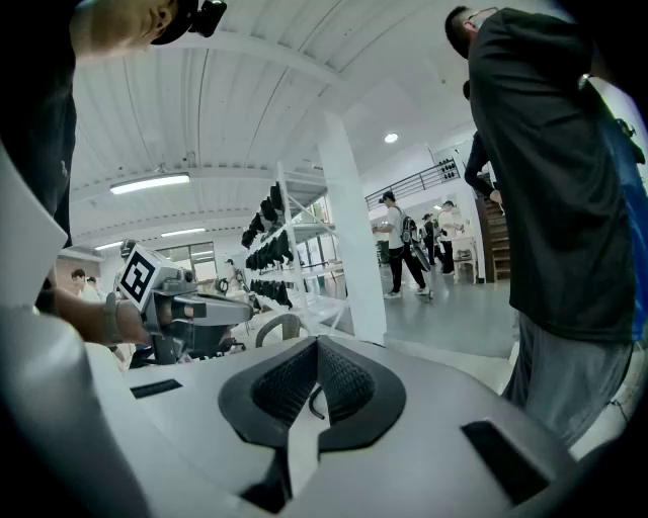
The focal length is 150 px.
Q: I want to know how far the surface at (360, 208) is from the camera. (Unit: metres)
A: It's 1.310 metres away.
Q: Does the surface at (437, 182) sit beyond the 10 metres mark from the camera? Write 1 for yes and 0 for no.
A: 0
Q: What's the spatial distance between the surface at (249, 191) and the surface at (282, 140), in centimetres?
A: It comes to 152.4 centimetres.
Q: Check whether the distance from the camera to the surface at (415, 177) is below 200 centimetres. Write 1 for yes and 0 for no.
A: 0
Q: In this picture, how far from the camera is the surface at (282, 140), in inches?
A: It's roughly 71.5 inches from the lens.
